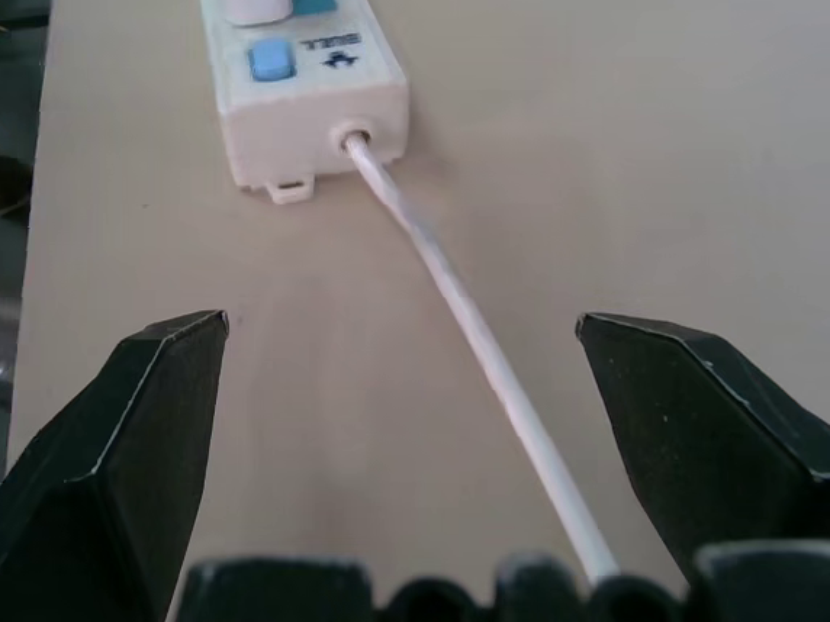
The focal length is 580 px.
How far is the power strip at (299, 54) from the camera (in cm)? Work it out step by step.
Real size ~ 5.5 cm
Edge pixels: (213, 69), (386, 41)
Apparent size = sqrt((386 - 213)**2 + (69 - 41)**2) = 175 px
Distance from the camera = focal length * real size / apparent size = 580 * 5.5 / 175 = 18.2 cm
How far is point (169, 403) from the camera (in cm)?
7.3
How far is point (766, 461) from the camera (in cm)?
6.0
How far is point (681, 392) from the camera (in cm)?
7.3
